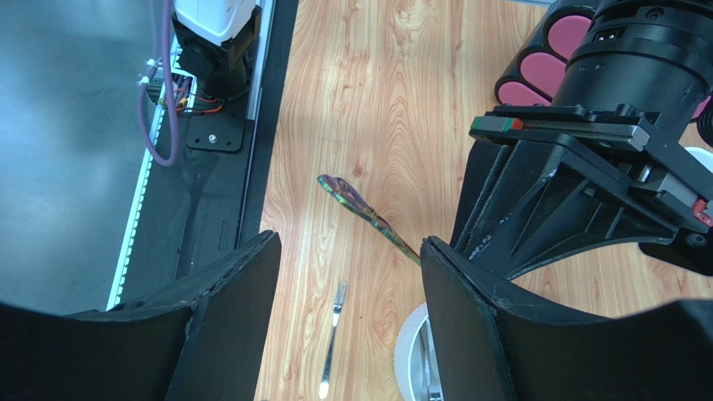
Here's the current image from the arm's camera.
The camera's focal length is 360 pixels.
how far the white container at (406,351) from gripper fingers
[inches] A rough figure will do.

around 9 in

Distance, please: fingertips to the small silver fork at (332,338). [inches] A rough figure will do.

around 12 in

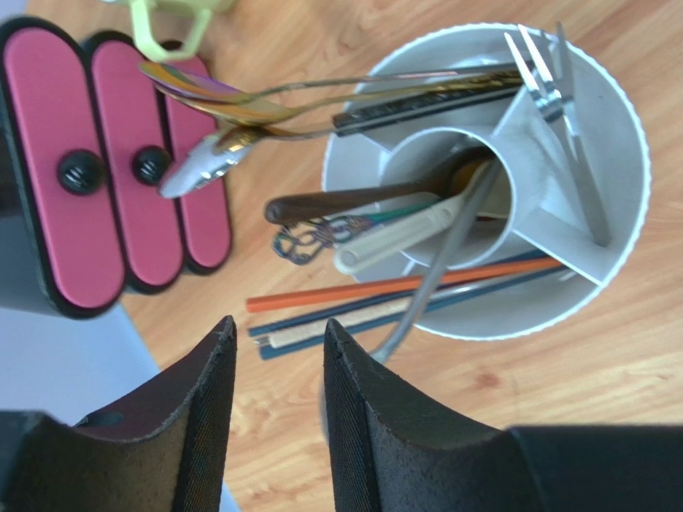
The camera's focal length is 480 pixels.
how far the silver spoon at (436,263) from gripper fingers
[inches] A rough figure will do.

around 4 in

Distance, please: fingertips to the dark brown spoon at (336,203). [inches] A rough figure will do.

around 3 in

